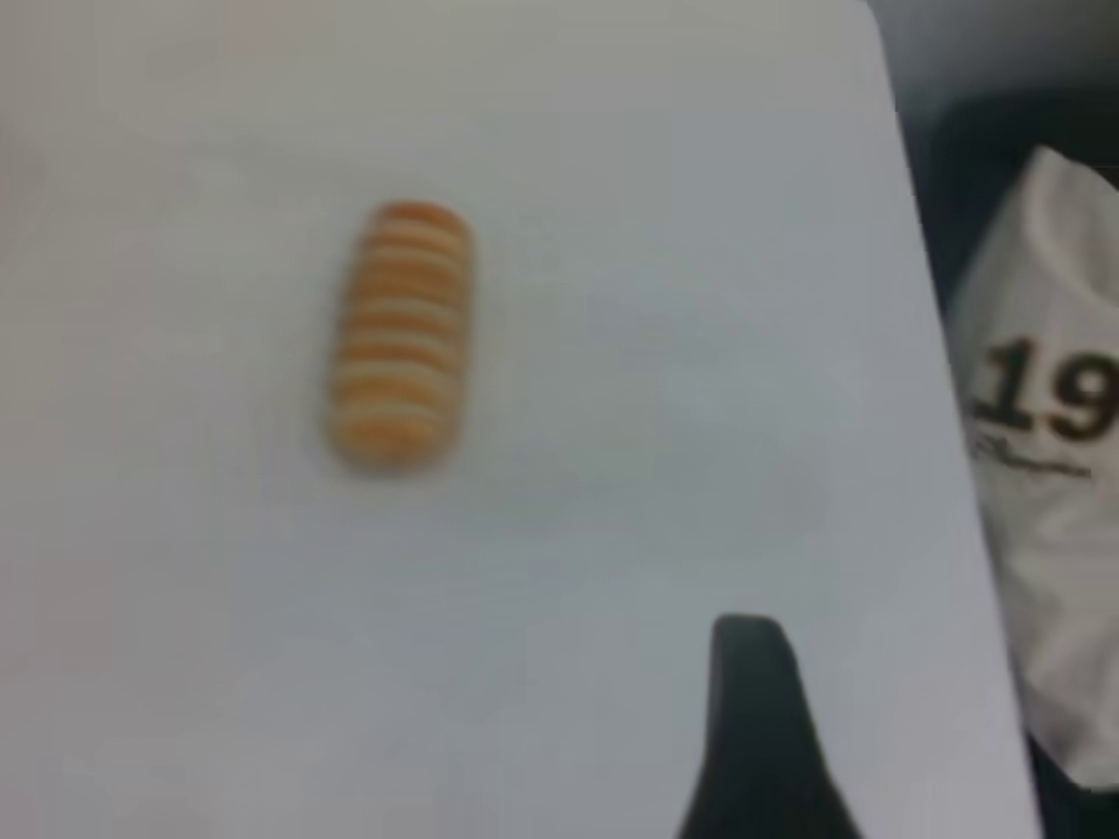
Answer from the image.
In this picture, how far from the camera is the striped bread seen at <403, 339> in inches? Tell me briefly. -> Around 19.4in.
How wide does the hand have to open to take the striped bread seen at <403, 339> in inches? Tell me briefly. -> 2.4in wide.
